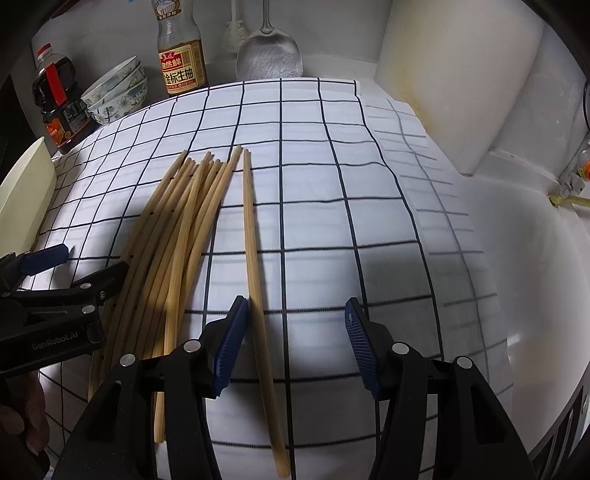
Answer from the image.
Query: The spot at pixel (x=352, y=167) is less than 400 mm from camera, true?
[1] No
[2] Yes
Result: 2
Query: I'd like the distance from the camera to the spot at pixel (x=295, y=418).
[1] 68 mm
[2] 96 mm
Result: 2
Query: Compared with the spot at pixel (x=201, y=252), is the spot at pixel (x=133, y=113) farther from the camera?
[1] No
[2] Yes
Result: 2
Query: how far away is the spot at pixel (x=167, y=154) from the camera in this shot
[1] 404 mm
[2] 194 mm
Result: 2
Query: Could you figure out which of the spot at pixel (x=174, y=314) and the spot at pixel (x=183, y=126) is farther away?
[1] the spot at pixel (x=174, y=314)
[2] the spot at pixel (x=183, y=126)
Result: 2
Query: Let me check the distance from the spot at pixel (x=295, y=418) to the spot at pixel (x=133, y=113).
[1] 198 mm
[2] 401 mm
Result: 2
Query: Please estimate how far the spot at pixel (x=201, y=252) lies from the spot at pixel (x=352, y=167).
[1] 233 mm
[2] 137 mm
Result: 2
